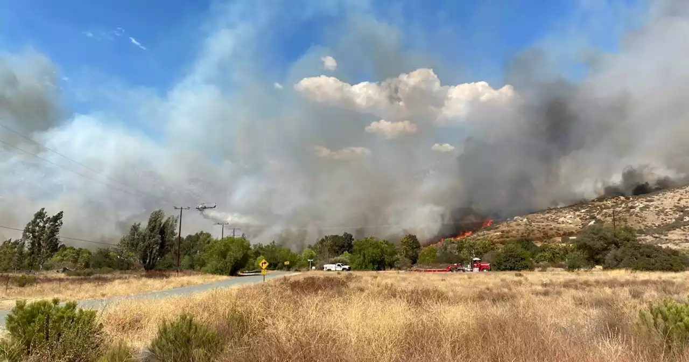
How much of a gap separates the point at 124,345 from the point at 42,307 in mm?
2013

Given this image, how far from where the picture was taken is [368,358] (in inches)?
215

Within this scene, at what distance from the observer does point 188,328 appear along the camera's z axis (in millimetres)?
6766

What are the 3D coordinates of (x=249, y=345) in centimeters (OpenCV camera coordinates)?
(-167, 290, 682)

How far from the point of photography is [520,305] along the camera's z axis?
487 inches

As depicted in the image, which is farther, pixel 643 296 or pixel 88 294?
pixel 88 294

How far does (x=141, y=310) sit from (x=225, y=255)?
6797cm

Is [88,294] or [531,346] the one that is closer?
[531,346]

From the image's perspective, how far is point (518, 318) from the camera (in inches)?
348

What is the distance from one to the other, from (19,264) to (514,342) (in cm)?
9898

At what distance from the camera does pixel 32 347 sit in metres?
6.36

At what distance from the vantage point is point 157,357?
645 centimetres

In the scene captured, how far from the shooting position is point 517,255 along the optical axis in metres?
72.2

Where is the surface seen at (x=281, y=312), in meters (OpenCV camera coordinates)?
(-1.53, 3.21, 9.45)

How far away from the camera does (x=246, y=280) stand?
1978 inches

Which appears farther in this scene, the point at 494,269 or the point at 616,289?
the point at 494,269

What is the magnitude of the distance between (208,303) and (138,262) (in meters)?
76.6

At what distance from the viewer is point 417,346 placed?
627cm

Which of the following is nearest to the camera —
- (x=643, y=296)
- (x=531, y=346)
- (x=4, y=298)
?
(x=531, y=346)

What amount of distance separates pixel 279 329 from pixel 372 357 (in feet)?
7.38

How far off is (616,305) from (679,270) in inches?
1992

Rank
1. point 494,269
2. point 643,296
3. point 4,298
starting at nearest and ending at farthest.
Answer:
point 643,296
point 4,298
point 494,269

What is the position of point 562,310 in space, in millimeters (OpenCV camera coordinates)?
(6524, 3863, 11609)
